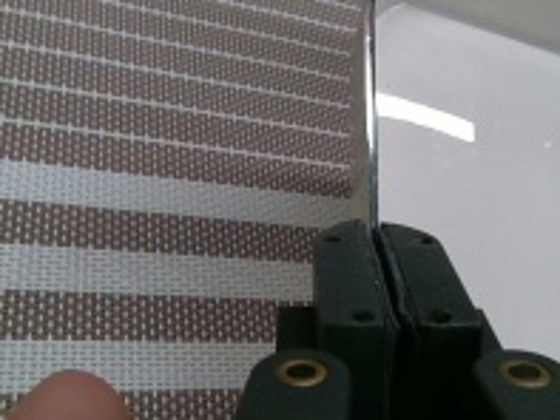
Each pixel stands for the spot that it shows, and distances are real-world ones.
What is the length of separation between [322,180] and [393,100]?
32mm

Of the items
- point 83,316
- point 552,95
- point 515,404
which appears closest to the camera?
point 515,404

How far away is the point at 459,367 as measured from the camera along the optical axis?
7.4 cm

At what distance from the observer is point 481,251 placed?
16.1 centimetres

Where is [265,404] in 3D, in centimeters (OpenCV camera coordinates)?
(-0.1, 2.0, 6.4)

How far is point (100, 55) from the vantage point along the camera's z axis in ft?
0.587

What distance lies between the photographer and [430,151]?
0.548 ft

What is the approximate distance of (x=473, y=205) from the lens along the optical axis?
0.165 metres

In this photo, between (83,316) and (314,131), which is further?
(314,131)

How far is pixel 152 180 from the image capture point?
0.534 ft

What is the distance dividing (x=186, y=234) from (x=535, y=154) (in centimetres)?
10.3

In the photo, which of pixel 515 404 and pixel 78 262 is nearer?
pixel 515 404

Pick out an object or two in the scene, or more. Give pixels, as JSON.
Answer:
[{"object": "metal lip", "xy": [370, 114]}]

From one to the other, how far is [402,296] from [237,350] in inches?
2.83

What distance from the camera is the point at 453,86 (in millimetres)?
178

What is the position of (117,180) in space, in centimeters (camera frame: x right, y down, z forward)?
(-4.1, -0.7, 15.9)

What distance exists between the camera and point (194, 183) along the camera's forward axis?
16.7 centimetres

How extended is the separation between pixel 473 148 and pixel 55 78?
115 millimetres
